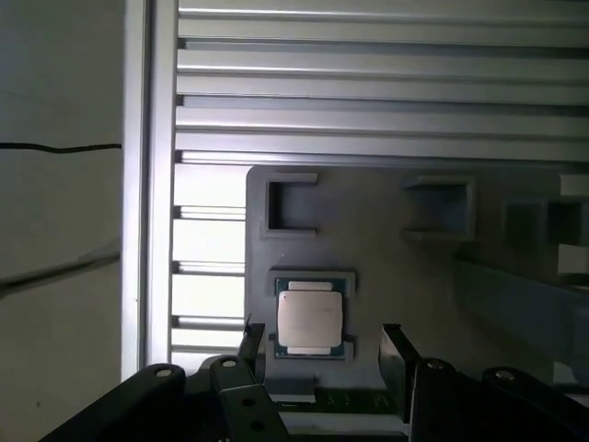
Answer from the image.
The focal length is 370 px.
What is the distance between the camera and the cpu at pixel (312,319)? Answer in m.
That's 0.239 metres.

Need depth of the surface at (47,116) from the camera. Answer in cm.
That's 110.2 centimetres.

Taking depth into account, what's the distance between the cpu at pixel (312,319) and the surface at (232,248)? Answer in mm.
Estimated: 75 millimetres.

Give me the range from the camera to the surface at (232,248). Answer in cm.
That's 26.1 centimetres.

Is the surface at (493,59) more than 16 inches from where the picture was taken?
No

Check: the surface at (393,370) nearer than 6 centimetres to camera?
No

